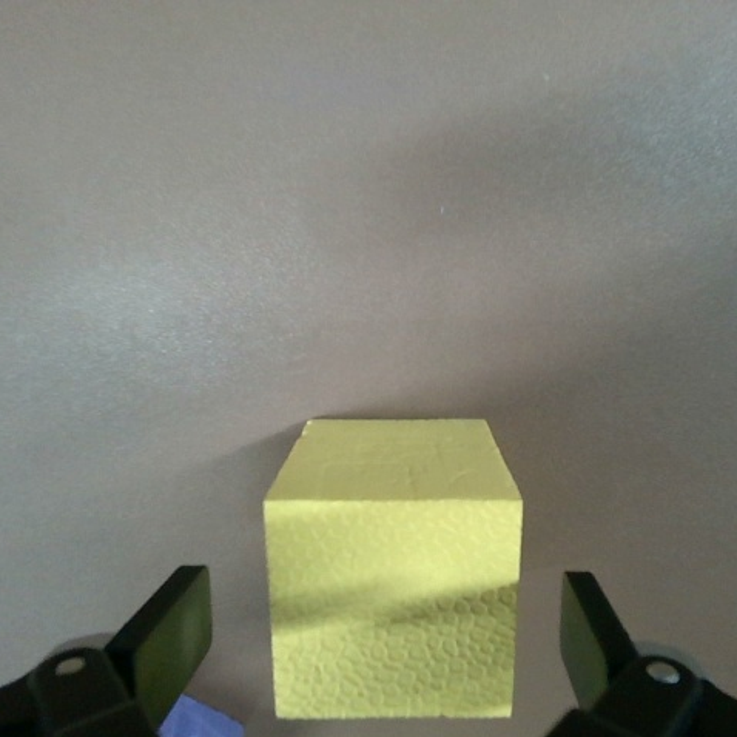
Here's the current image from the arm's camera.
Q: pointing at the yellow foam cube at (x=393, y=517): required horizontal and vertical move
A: right 3 mm and up 31 mm
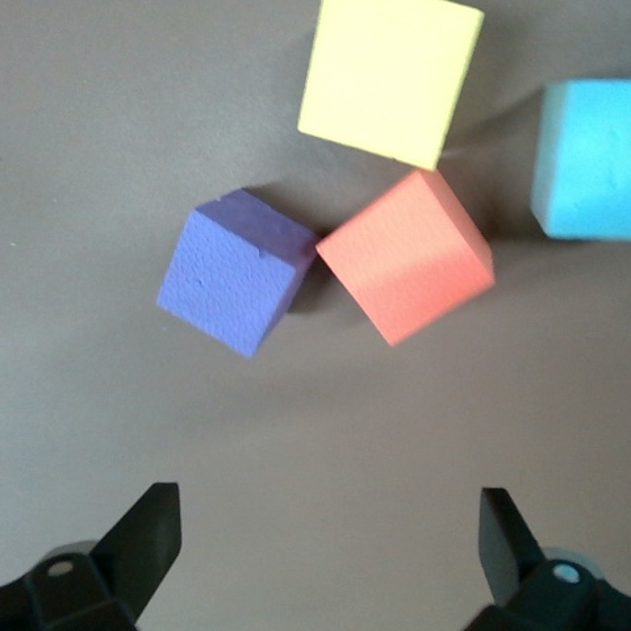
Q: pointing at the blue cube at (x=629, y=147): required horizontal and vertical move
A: right 116 mm and up 127 mm
